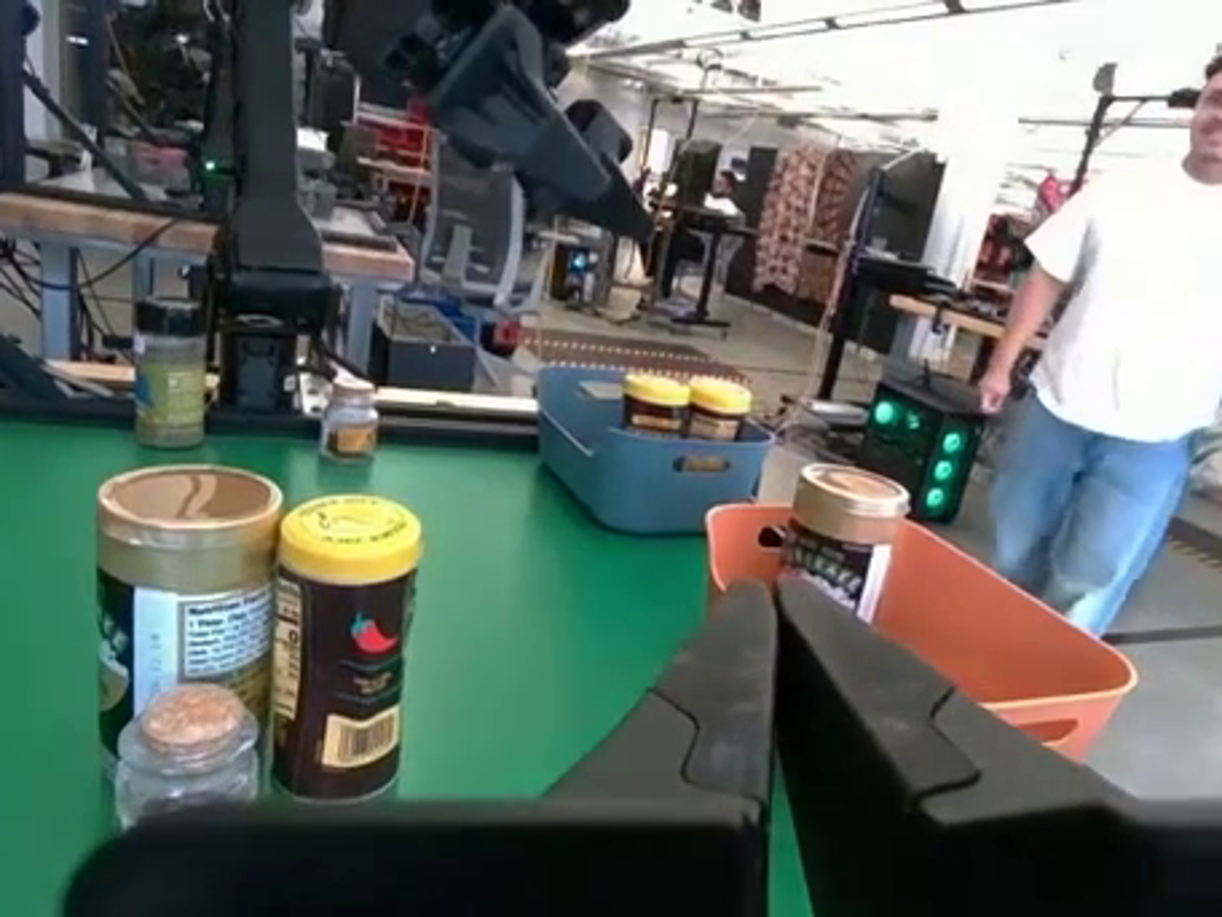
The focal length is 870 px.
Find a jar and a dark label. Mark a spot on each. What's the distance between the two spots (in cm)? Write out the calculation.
Jar: at (188, 741), depth ≈ 26.8 cm
Dark label: at (344, 626), depth ≈ 30.3 cm
Difference in the image plane ≈ 4.7 cm
Depth difference = 30.3 - 26.8 = 3.5 cm
Straight-line distance = √(difference in the image plane² + depth difference²) = √(4.7² + 3.5²) = 5.9 cm
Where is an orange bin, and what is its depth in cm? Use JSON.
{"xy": [1030, 666], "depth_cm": 44.1}
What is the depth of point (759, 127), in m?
5.11
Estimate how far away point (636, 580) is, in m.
0.59
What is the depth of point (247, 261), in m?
0.63
